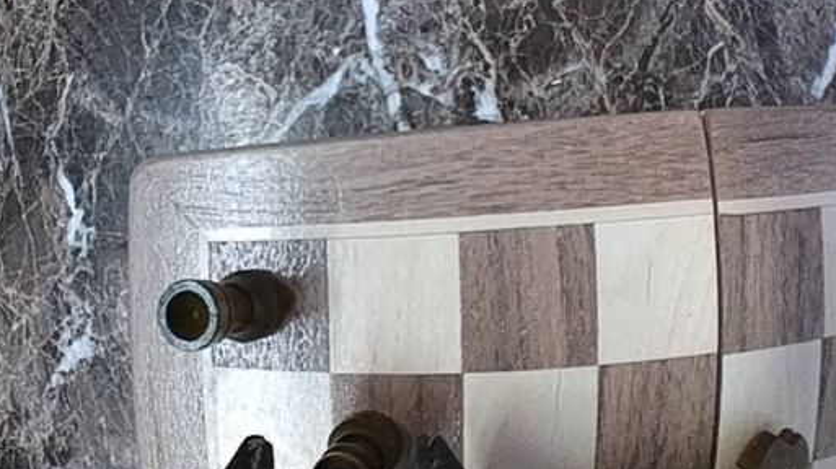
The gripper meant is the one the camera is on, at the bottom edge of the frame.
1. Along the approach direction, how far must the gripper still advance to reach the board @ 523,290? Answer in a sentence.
It's 0.030 meters.
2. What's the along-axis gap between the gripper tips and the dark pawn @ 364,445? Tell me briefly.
Around 0.008 meters forward.
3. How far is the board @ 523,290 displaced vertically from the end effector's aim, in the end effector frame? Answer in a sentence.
Go 0.017 meters up.
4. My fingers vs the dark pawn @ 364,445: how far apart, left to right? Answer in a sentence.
That's 0.004 meters to the right.
